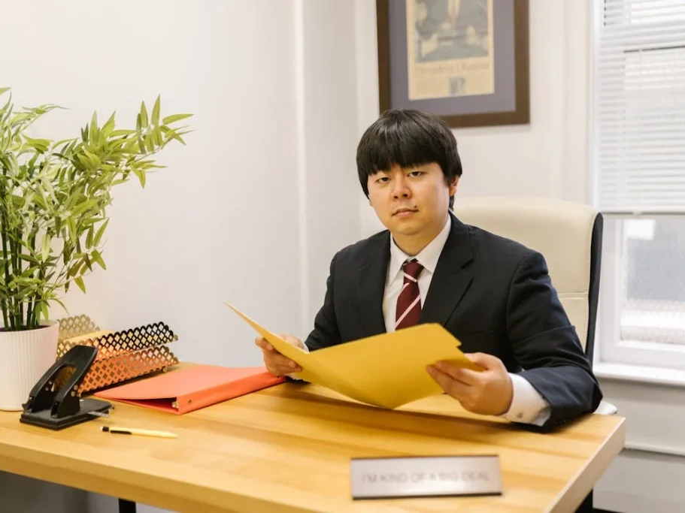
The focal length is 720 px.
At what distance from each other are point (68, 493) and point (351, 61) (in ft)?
5.75

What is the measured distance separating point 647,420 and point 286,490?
1790 mm

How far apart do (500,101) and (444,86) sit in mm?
208

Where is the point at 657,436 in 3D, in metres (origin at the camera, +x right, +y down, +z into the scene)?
(0.99, 0.57, 2.28)

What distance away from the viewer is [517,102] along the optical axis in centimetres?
241

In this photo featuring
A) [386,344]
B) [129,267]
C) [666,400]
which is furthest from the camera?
[666,400]

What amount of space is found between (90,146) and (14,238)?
0.20m

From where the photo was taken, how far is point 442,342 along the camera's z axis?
905 millimetres

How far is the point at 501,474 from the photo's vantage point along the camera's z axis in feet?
2.85

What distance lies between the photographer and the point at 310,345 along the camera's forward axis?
1559 mm

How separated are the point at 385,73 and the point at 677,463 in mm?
1626

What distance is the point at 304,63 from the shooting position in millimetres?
2348

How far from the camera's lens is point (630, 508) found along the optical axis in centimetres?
233

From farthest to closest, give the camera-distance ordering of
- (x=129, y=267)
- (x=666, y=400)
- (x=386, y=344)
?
(x=666, y=400), (x=129, y=267), (x=386, y=344)

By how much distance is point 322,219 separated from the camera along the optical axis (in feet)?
8.11

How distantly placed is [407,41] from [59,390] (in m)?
1.83

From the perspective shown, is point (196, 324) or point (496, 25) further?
point (496, 25)

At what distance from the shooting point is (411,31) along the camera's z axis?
256 centimetres

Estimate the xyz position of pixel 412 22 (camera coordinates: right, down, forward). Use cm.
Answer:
(25, -82, 255)

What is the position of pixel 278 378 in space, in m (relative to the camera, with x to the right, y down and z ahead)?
(-0.12, 0.23, 1.38)

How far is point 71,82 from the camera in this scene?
62.5 inches

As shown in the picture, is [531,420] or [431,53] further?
[431,53]

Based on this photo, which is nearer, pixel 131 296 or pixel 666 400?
pixel 131 296
